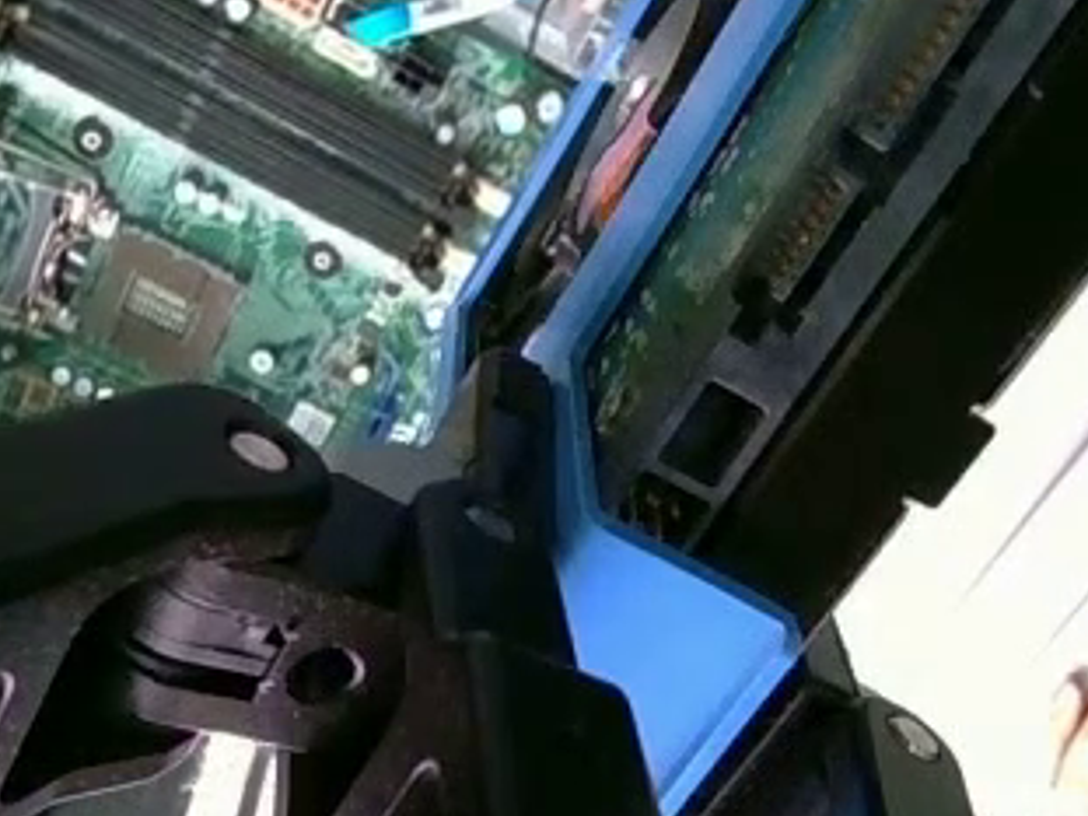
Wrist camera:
- width (the processor chip located at (162, 306)): 1.6 in.
- camera range to the processor chip located at (162, 306): 17.0 in.
